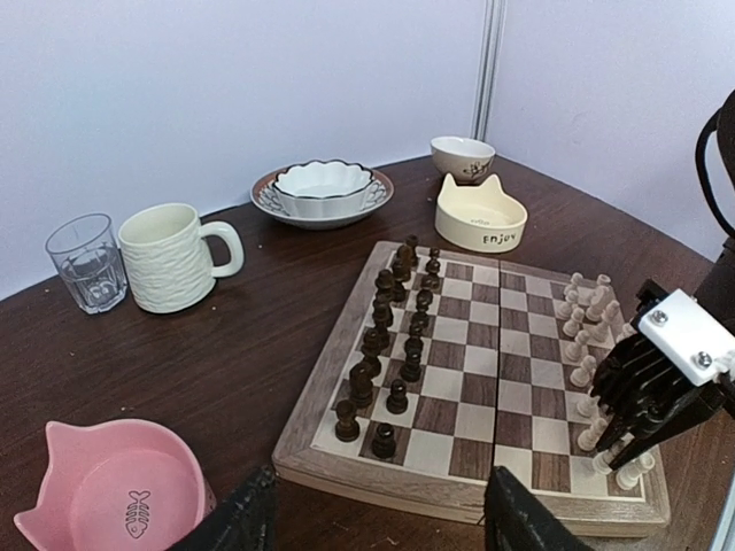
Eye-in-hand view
Operator: What is the distance between the camera and pixel (296,530)? Round it.
Robot: It's about 0.21m away.
Operator: How much distance separates the camera from pixel (250,482)? Round it.
Robot: Roughly 0.08m.
Operator: I'm checking: pixel (562,178) further than 1.1m from the camera?
Robot: nope
Operator: Checking: how far is pixel (404,463) from my camera right now? Round it.
Robot: Pixel (404,463) sits about 0.23m away.
Operator: Please tell me the depth of pixel (138,20) as seen from the camera. Round it.
Robot: 0.35m or so.
Operator: which is nearer, pixel (593,122) or pixel (384,354)
Robot: Pixel (384,354), by the look of it.
